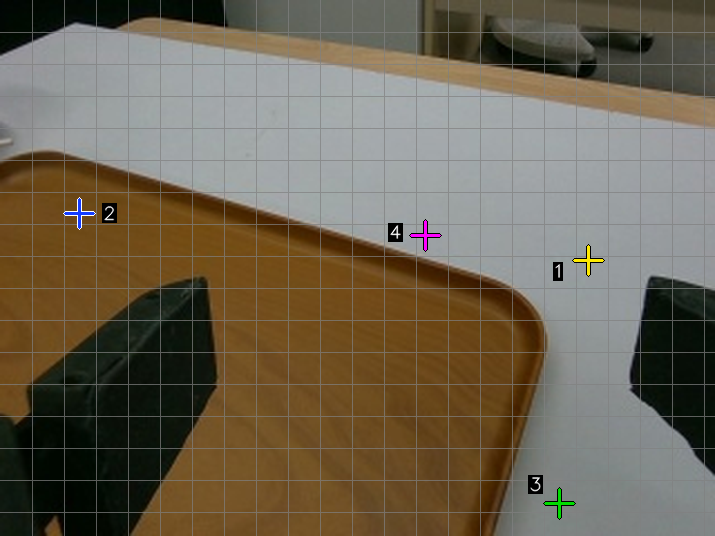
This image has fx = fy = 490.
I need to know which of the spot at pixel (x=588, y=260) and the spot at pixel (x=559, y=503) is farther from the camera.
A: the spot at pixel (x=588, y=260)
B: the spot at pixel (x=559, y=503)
A
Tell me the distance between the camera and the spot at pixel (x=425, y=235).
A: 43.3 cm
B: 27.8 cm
B
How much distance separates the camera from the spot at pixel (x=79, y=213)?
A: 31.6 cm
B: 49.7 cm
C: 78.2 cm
A
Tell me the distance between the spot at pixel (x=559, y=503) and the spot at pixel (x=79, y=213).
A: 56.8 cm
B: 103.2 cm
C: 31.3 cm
C
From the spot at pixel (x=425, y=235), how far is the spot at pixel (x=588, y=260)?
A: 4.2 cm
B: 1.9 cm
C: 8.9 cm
C
